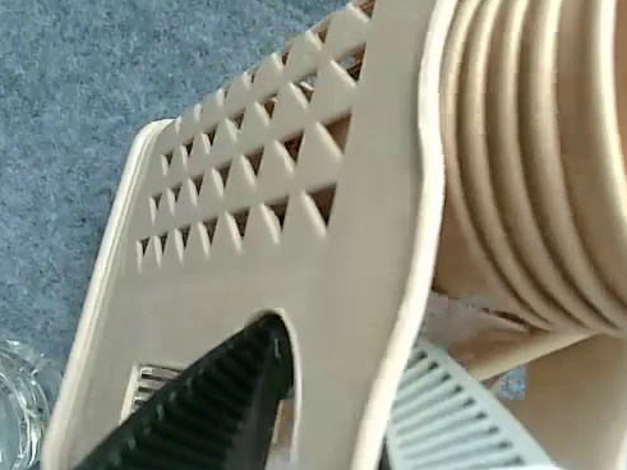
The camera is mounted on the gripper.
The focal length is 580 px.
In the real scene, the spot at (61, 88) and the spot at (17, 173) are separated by 49mm, point to point.
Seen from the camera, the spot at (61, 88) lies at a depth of 296mm.
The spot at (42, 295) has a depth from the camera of 305mm.
